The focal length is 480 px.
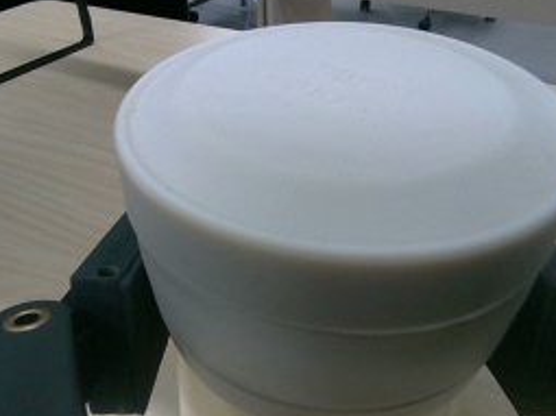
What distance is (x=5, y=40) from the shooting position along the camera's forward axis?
1.729ft

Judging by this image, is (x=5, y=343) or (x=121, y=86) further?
(x=121, y=86)

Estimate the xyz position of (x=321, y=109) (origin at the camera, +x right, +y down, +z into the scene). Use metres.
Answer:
(0.006, -0.014, 0.069)

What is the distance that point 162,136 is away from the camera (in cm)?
6.4

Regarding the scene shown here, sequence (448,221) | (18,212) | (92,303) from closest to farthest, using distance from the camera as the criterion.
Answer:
(448,221) → (92,303) → (18,212)

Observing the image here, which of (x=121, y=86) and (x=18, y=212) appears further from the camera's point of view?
(x=121, y=86)

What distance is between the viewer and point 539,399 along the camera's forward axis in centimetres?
8.1

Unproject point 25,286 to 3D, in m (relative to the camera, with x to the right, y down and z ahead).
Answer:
(-0.136, 0.042, 0.253)

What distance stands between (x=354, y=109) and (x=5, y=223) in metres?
0.286

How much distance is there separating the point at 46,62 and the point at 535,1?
1.391 meters

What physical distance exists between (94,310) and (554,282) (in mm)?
73

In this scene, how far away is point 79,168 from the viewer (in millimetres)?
333

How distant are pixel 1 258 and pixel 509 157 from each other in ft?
0.924

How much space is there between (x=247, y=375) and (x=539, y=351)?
0.048m

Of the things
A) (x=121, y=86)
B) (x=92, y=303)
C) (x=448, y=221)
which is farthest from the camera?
(x=121, y=86)

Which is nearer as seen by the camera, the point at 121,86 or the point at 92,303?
the point at 92,303

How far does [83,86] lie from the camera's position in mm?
435

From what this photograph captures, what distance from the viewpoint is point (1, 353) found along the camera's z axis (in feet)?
0.204

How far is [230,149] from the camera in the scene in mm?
62

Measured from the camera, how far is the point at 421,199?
56mm

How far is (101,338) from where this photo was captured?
78 mm

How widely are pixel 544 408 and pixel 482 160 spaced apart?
0.161 ft

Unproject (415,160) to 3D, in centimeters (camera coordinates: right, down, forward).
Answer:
(1.8, -0.6, 6.1)
